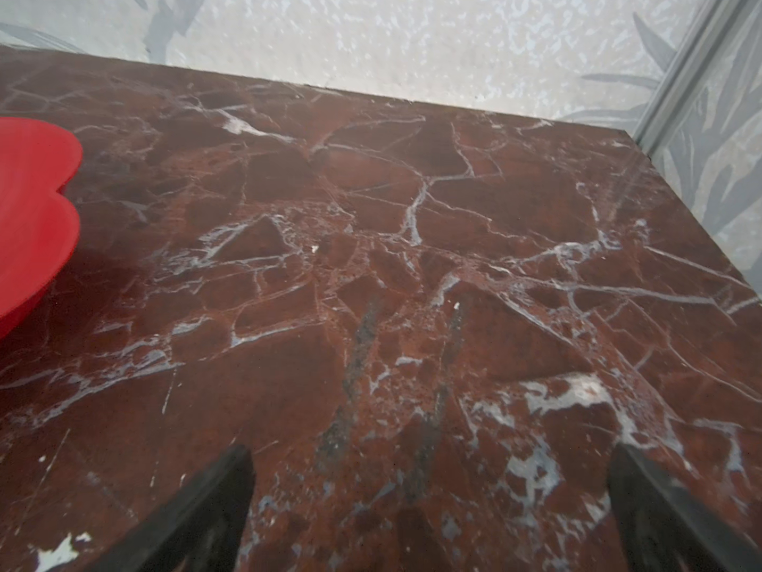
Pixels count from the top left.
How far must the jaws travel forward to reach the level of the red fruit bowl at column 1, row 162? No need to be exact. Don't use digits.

one hundred forty-three millimetres

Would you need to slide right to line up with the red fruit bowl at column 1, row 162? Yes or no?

no

